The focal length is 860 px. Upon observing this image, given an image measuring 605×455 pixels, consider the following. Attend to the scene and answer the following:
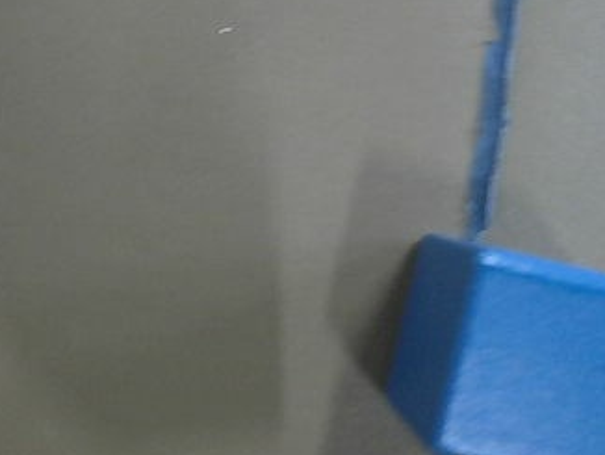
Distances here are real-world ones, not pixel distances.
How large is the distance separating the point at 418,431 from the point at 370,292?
49mm

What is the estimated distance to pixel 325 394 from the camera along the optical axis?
249mm

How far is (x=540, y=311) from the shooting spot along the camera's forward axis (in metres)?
0.203

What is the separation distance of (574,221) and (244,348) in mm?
104

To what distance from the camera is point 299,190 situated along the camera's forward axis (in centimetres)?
24.5

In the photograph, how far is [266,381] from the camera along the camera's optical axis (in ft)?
0.811

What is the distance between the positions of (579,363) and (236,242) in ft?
0.319

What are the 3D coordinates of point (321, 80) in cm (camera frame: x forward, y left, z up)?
(24.4, -0.6, 4.2)

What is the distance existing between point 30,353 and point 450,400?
0.378ft

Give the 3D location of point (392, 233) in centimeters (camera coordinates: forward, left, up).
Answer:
(24.9, -2.6, -0.2)

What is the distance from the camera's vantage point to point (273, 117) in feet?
0.799

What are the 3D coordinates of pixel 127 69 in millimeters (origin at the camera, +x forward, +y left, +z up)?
(238, 48, 44)

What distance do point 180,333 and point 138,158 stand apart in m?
0.050

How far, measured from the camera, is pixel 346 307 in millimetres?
249

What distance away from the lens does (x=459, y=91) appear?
24.9cm

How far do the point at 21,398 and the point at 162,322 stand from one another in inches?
1.70

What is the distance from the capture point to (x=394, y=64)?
0.247m

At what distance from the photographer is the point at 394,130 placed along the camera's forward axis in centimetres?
24.8
